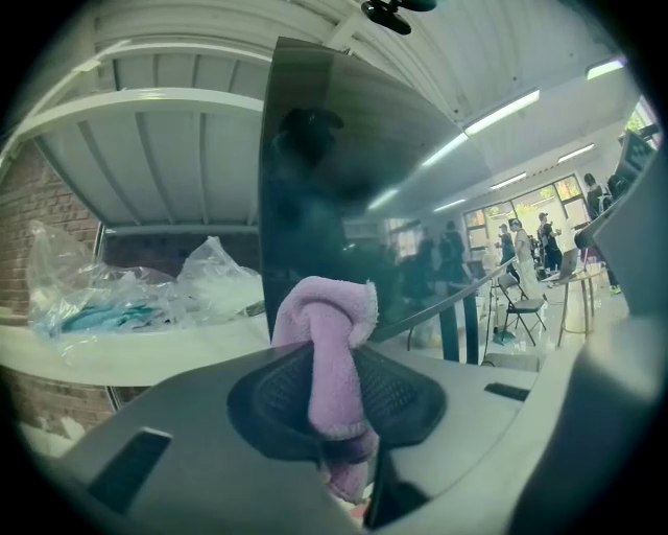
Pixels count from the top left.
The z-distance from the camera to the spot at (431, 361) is 7.3 cm.
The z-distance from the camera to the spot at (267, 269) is 11.8 cm.
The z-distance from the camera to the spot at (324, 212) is 14.3 cm.
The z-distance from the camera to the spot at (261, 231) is 11.9 cm.
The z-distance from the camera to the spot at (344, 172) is 15.9 cm.
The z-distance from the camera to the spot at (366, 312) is 10.8 cm.
